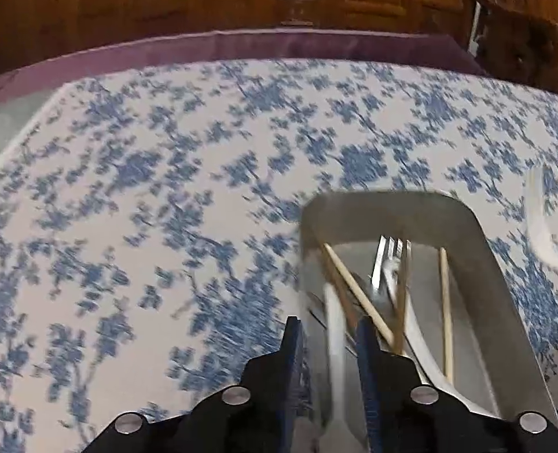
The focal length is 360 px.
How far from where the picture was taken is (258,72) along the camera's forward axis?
0.50m

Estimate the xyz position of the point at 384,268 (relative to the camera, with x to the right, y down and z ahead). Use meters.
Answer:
(0.074, 0.030, 0.244)

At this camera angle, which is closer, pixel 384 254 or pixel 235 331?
pixel 235 331

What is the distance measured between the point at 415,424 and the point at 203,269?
21.0 centimetres

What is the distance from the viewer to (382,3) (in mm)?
969

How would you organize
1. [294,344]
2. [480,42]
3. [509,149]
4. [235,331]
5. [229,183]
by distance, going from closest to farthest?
[294,344], [235,331], [229,183], [509,149], [480,42]

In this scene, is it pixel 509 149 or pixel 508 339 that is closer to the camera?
pixel 508 339

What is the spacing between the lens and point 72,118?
43.6cm

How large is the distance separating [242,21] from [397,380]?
1.19 metres

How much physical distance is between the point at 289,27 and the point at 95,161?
0.92 m

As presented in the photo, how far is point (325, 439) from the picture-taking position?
0.559ft

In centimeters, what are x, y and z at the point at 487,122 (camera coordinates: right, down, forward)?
(27.9, -14.6, 41.1)

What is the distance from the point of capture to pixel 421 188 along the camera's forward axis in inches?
12.44

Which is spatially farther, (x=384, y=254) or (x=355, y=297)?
(x=384, y=254)

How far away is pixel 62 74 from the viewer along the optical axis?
88.5cm

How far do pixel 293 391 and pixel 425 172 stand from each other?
0.30 m

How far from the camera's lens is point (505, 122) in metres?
0.42

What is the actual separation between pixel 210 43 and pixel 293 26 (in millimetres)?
291

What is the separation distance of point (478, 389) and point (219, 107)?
1.319 ft

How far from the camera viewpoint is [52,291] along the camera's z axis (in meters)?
0.25

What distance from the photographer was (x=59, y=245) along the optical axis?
0.28m

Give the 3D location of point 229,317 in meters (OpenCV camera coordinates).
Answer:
(-0.034, 0.060, 0.232)

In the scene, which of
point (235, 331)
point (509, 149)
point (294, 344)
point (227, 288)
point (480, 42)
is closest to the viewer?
point (294, 344)
